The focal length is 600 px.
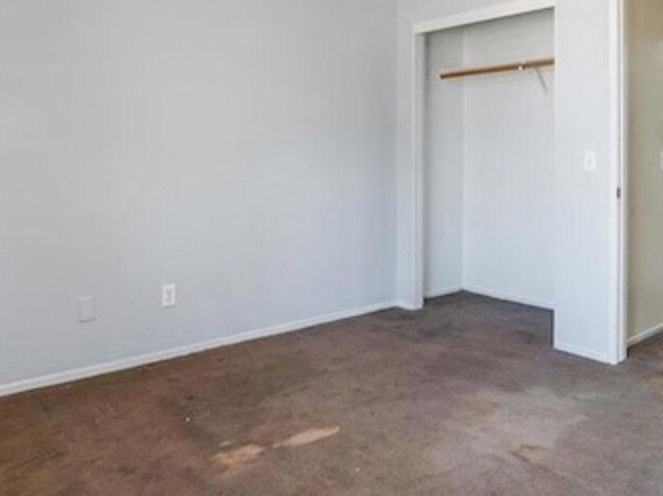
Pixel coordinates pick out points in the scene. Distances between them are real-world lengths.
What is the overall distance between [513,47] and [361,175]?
5.50ft

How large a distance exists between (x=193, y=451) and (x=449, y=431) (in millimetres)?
1061

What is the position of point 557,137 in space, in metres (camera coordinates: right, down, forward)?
(1.38, -0.68, 3.43)

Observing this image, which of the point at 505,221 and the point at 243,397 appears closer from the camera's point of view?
the point at 243,397

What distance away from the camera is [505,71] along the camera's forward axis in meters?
4.41

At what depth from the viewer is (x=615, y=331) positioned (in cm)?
325

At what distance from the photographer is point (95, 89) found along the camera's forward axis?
3296 millimetres

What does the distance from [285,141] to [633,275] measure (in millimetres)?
2393

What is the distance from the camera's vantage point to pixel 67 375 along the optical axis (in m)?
3.39

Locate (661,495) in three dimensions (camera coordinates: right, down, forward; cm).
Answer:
(115, 86, 202)

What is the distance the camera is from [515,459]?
2340mm

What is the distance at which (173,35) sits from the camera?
11.5 ft

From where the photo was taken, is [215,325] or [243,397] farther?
[215,325]

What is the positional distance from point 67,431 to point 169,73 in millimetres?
1937

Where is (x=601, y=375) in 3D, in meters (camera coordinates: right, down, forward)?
(1.47, 0.68, 3.13)

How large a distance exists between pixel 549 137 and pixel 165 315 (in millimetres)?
3033

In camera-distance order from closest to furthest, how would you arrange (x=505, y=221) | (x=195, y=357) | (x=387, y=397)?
(x=387, y=397) → (x=195, y=357) → (x=505, y=221)

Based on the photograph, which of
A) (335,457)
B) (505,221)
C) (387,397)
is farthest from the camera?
(505,221)

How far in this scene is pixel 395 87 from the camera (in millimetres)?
4526

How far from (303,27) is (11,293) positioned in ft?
7.70

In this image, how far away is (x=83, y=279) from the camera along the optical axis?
3378mm

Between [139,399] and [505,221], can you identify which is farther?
[505,221]

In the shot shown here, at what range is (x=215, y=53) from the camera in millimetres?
3658
